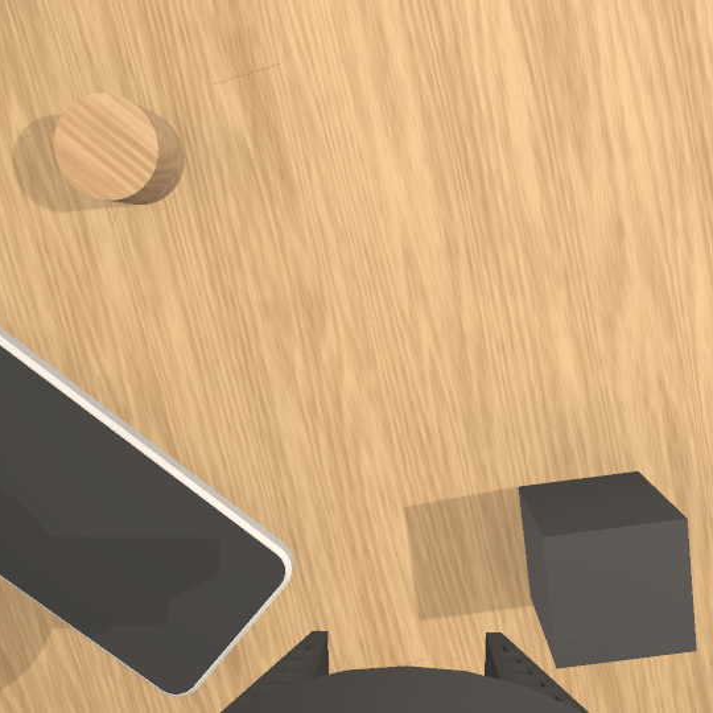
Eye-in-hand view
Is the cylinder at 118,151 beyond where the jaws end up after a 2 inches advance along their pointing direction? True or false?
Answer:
true
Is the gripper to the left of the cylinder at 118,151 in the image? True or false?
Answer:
false
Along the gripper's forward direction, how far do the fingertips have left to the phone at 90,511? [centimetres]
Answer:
8.4 centimetres
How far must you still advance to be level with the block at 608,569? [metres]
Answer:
0.051 metres
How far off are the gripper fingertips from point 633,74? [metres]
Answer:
0.189 metres
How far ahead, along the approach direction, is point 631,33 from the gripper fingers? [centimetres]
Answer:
9.5 centimetres
